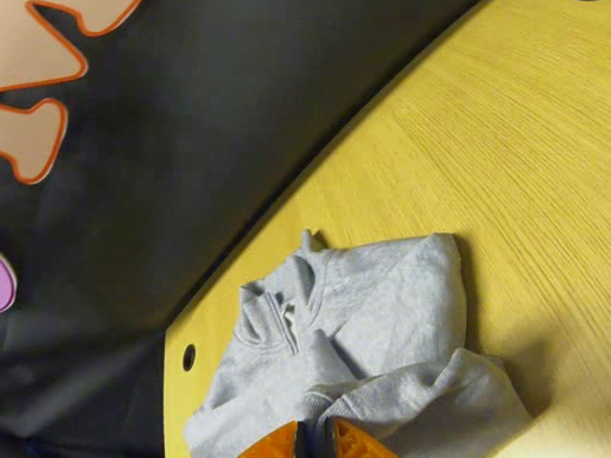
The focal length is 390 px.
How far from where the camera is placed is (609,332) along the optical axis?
0.168 m

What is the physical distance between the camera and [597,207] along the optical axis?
20.7 cm

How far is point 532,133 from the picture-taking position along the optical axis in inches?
10.77

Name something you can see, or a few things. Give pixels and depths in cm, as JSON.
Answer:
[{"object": "cloth wall", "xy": [211, 104], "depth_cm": 38.4}, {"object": "sweatshirt", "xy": [364, 349], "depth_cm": 27.6}]

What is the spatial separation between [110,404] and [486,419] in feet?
2.565

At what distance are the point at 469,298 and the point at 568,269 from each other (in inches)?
3.25

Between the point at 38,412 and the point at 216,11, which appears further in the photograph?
the point at 38,412

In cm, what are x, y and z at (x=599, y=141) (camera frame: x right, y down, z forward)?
(22.2, -8.2, 21.8)

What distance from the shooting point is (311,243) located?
1.424ft

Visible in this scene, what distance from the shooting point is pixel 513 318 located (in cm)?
22.9

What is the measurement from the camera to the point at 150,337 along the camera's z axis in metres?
0.612

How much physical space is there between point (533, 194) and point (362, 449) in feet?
0.810

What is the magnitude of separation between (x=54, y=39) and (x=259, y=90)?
0.789ft

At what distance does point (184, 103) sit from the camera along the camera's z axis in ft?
1.217

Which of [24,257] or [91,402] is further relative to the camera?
[91,402]

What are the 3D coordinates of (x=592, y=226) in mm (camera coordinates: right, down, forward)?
(196, -8, 206)

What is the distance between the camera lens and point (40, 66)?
0.968 feet
